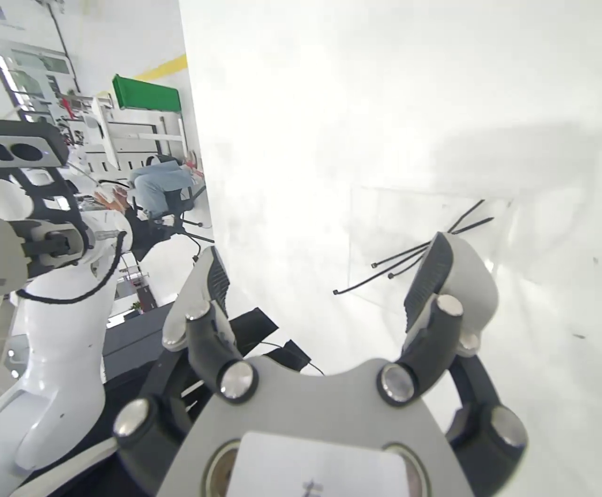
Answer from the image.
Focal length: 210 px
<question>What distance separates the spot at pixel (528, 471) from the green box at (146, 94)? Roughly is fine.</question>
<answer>281 centimeters</answer>
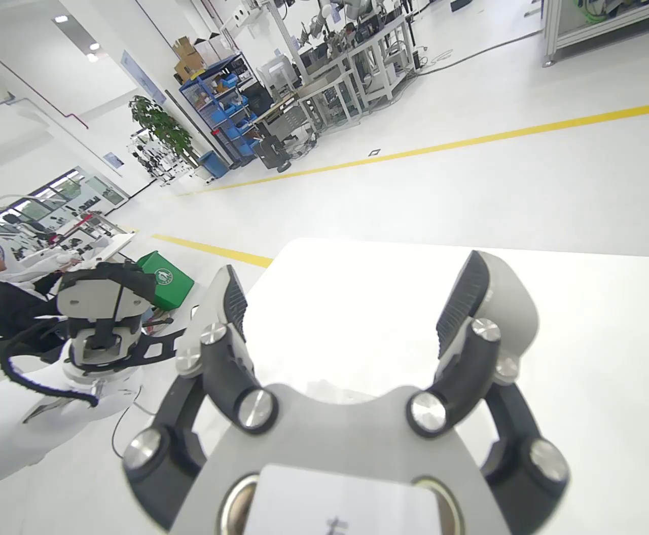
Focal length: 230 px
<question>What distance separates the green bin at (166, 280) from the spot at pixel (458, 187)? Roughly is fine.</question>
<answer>257 centimeters</answer>
